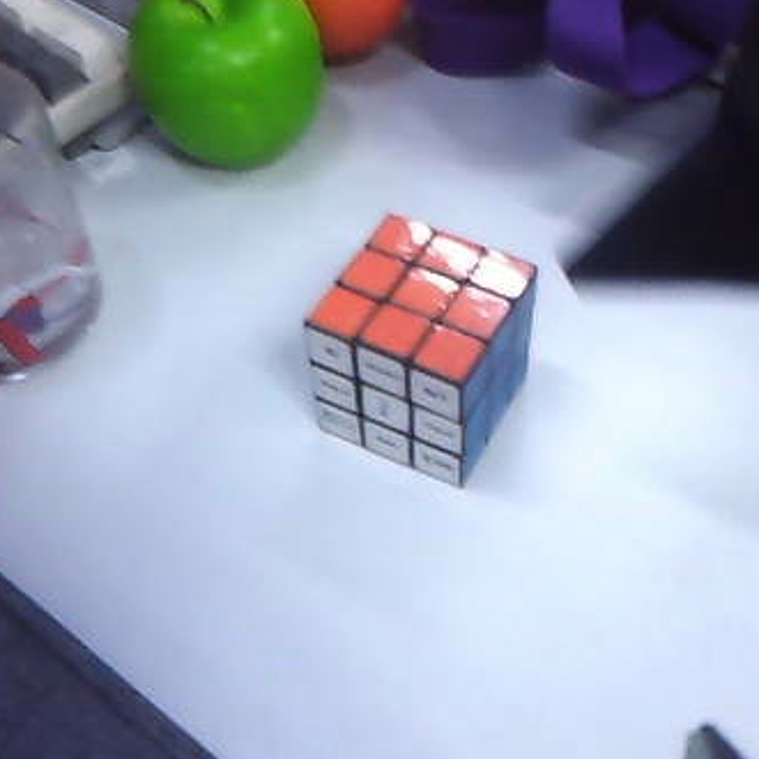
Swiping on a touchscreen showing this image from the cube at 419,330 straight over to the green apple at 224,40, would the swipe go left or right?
Left
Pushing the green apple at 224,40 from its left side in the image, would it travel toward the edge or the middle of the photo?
The middle
